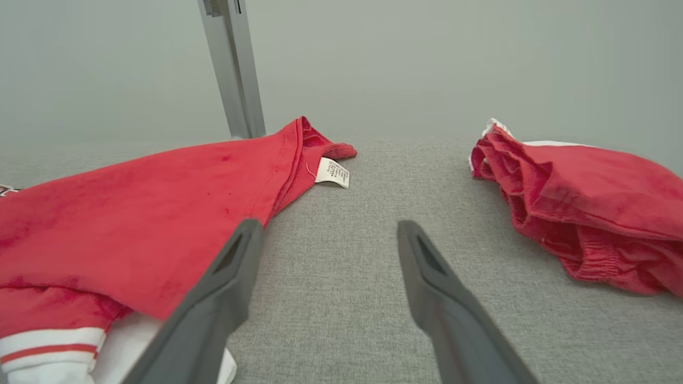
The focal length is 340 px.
Prompt: How much deeper does the point at 96,45 sit in the image than the point at 72,306?
[A] 45 centimetres
[B] 73 centimetres
Response: [A] 45 centimetres

Prompt: The point at 159,115 is less than 200 centimetres from camera, true?
[A] Yes
[B] No
Response: [A] Yes

Prompt: How far off is the point at 195,352 from whoever took this picture?
[A] 3 centimetres
[B] 2 centimetres
[C] 4 centimetres
[D] 6 centimetres
Response: [D] 6 centimetres

Prompt: Measured from the camera, is the point at 462,111 farther than the point at 221,234?
[A] No
[B] Yes
Response: [B] Yes

Prompt: I want to know how far the point at 68,282 is from the camera.
[A] 17 centimetres
[B] 31 centimetres
[C] 59 centimetres
Response: [A] 17 centimetres

Prompt: Please estimate how far the point at 72,306 lies from the point at 96,45.
[A] 35 centimetres
[B] 65 centimetres
Response: [B] 65 centimetres

Prompt: Give an estimate of the distance between the point at 221,234 and the point at 159,115.
[A] 109 centimetres
[B] 61 centimetres
Response: [B] 61 centimetres

